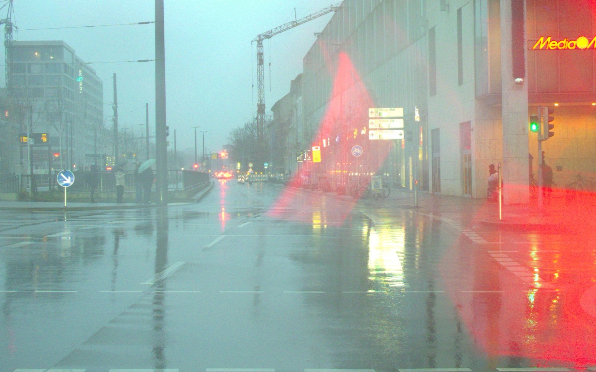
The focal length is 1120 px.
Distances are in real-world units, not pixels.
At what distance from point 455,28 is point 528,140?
1375 centimetres

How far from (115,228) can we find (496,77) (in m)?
24.2

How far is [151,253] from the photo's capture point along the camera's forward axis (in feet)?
130

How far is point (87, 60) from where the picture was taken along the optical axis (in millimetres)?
39218

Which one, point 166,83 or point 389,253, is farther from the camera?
point 389,253

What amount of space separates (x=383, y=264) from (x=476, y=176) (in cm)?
727

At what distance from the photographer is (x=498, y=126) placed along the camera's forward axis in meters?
50.9

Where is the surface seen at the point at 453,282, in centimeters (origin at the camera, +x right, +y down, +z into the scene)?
(781, 481, 5626)

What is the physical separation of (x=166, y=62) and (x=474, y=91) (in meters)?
15.4

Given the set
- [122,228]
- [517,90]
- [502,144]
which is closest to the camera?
[122,228]

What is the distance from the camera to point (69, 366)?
837 cm

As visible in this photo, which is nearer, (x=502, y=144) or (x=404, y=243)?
(x=502, y=144)

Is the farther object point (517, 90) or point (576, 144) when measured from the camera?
point (576, 144)

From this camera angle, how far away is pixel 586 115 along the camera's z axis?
51142 mm

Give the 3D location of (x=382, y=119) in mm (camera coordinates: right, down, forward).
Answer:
(4295, -3345, 56796)

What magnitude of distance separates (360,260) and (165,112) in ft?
51.7

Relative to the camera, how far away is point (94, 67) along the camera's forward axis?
3935cm

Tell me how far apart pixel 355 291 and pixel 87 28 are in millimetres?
23092

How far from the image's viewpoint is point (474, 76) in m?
52.9

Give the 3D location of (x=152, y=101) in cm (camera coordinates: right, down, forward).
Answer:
(-516, -298, 3962)

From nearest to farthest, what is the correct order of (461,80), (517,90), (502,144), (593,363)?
1. (593,363)
2. (517,90)
3. (502,144)
4. (461,80)

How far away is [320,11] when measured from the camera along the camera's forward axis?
56286 mm

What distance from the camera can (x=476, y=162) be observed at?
5286 cm
